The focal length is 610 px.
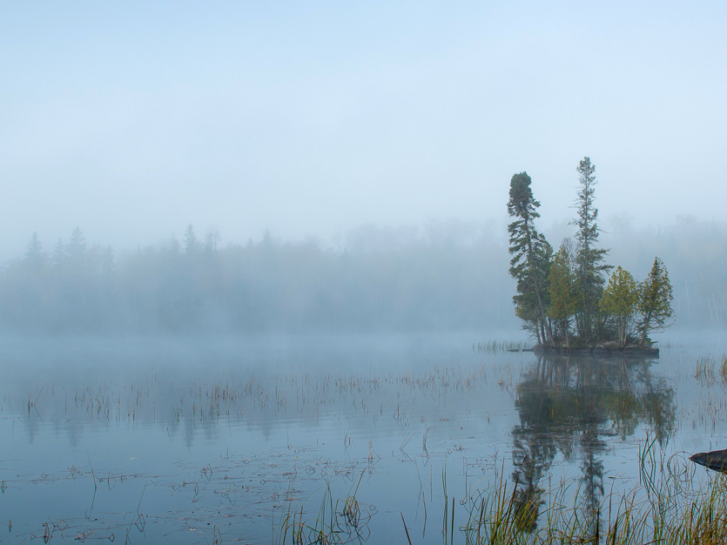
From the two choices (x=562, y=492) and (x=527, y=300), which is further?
(x=527, y=300)

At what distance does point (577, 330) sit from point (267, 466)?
51.1 m

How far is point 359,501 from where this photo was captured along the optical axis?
10058 millimetres

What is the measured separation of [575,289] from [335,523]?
2043 inches

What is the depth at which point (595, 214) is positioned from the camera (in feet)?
191

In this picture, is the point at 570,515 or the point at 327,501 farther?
the point at 327,501

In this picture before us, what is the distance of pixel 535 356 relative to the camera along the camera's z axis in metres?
51.2

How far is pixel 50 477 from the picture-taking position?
481 inches

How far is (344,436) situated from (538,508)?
8184 millimetres

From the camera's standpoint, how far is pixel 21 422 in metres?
18.7

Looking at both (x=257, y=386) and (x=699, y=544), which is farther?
(x=257, y=386)

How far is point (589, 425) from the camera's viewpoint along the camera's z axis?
16.7m

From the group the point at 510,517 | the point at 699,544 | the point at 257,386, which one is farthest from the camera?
the point at 257,386

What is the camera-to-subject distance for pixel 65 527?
29.8ft

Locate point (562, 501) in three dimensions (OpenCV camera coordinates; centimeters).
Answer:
(302, 348, 906)

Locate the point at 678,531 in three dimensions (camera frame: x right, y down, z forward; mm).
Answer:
(3104, 2554, 5829)

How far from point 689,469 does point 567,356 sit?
42.2 meters

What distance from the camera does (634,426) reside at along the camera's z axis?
53.5ft

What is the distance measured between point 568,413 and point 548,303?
139 ft

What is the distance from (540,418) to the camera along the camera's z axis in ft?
59.7

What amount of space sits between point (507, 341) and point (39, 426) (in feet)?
212

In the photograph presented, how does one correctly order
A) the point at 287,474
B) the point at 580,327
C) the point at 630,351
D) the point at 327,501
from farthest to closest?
the point at 580,327
the point at 630,351
the point at 287,474
the point at 327,501

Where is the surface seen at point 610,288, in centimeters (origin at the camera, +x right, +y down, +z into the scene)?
(2070, 143, 4977)
